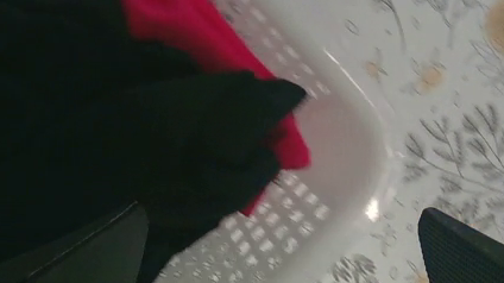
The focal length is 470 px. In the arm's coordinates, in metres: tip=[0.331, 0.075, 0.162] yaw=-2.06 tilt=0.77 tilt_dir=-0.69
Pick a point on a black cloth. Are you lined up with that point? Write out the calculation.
Black cloth: pixel (52, 120)
Going straight down, the gripper lands at: (258, 190)
Error right in the picture ≈ -0.077 m
Error up in the picture ≈ 0.029 m
Picture right, in the arm's axes = (cos(yaw), sin(yaw)) = (cos(-2.06), sin(-2.06)) = (-0.470, -0.883)
Picture up, in the arm's axes = (-sin(yaw), cos(yaw)) = (0.883, -0.470)
Move = error right × picture right + error up × picture up = -0.077 × (-0.470, -0.883) + 0.029 × (0.883, -0.470) = (0.062, 0.054) m
New position = tip + move = (0.331, 0.075) + (0.062, 0.054) = (0.393, 0.129) m
Length of the move = √(0.062² + 0.054²) = 0.082 m
Lined up (within 0.02 m)? 0.082 ≥ 0.02, so no
